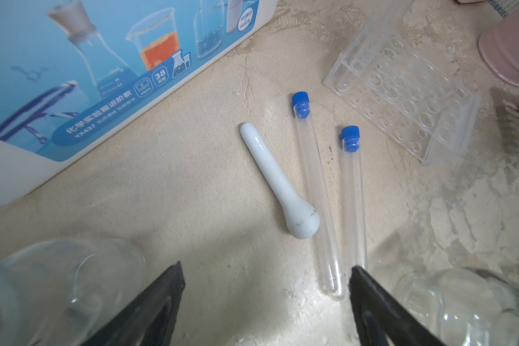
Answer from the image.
If the left and right halves of the photo were swapped, would the shorter tube located at (x=353, y=203) end up in the right half?
Answer:
no
For someone behind the camera facing the same way, is the shorter tube located at (x=353, y=203) on their right-hand side?
Answer:
yes
